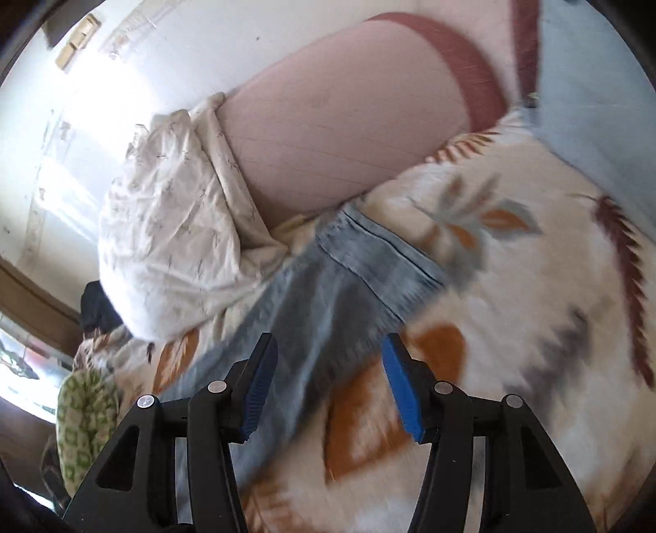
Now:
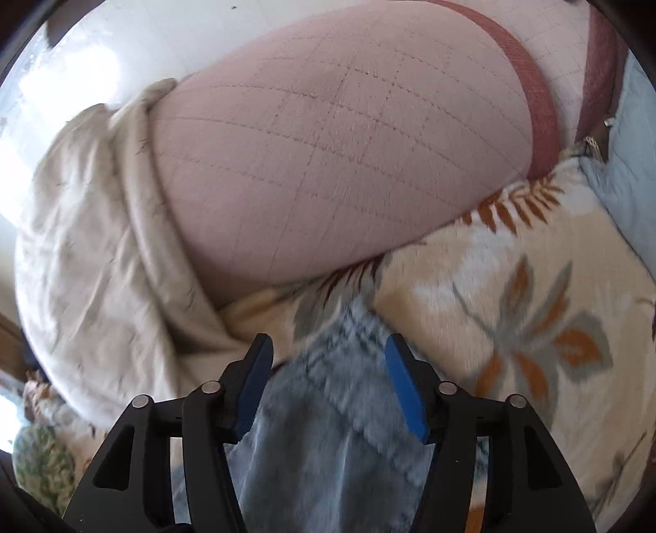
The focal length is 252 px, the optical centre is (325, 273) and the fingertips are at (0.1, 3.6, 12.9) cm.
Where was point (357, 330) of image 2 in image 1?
[348, 218]
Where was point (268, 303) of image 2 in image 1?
[300, 222]
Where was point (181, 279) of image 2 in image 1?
[246, 202]
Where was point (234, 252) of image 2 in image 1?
[277, 188]
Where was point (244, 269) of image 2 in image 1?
[284, 198]
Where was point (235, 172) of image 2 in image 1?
[276, 144]
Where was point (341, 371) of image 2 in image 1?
[340, 242]
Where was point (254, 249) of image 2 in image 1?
[289, 186]
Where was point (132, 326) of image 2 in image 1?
[214, 228]
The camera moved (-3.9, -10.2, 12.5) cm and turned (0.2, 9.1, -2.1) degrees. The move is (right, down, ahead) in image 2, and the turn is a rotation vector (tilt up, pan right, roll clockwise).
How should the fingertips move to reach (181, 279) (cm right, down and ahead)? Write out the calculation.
Match in image 1: (246, 202)
Lens distortion: too large to triangulate
Depth by eye ~ 17.5 cm
Right of the camera ~ -11.4 cm
Down from the camera ~ 0.4 cm
Offset = (right, down, depth) - fingertips = (-11.4, 0.4, 17.5) - (0.1, 3.6, 12.9) = (-11.5, -3.2, 4.6) cm
Between the fingers? no
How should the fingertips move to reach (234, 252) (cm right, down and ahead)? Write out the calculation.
Match in image 1: (277, 188)
Lens distortion: too large to triangulate
Depth by eye ~ 17.9 cm
Right of the camera ~ -6.8 cm
Down from the camera ~ -1.6 cm
Offset = (right, down, depth) - fingertips = (-6.8, -1.6, 17.9) - (0.1, 3.6, 12.9) = (-6.9, -5.2, 5.0) cm
Between the fingers? no
